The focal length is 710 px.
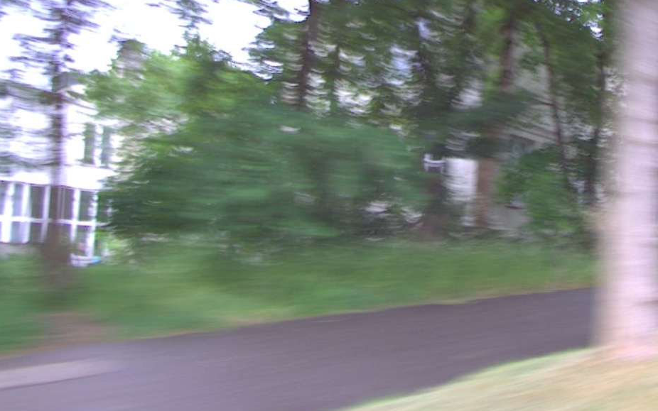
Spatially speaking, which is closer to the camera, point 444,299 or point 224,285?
point 224,285

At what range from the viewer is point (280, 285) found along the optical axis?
8970 millimetres

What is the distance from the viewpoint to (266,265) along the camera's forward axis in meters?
9.52

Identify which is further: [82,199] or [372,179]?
[82,199]

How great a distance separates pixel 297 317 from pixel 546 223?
8002 mm

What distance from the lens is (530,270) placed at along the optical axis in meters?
11.4

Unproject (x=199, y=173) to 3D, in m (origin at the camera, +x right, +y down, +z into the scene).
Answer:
(-1.74, -0.41, 9.80)

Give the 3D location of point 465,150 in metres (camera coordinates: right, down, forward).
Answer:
(2.29, -0.88, 11.64)

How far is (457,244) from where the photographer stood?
37.4 feet

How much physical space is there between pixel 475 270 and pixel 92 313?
19.2 feet

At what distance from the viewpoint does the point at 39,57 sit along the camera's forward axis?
1090cm

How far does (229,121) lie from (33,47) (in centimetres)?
353

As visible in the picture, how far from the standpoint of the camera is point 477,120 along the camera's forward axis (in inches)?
435

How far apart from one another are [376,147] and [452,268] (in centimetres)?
257

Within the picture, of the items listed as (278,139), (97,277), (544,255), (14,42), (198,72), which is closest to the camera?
(97,277)

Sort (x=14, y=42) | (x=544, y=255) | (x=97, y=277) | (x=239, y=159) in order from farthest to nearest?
(x=544, y=255)
(x=14, y=42)
(x=239, y=159)
(x=97, y=277)

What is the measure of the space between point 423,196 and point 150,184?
431cm

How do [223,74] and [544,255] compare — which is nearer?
[544,255]

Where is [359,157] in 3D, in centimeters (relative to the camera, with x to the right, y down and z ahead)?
(45, -67, 1023)

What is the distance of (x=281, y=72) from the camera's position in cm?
1747

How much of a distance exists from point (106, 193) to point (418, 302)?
5.37 m

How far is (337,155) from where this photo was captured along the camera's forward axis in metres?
9.84

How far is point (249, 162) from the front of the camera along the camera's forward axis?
913 centimetres
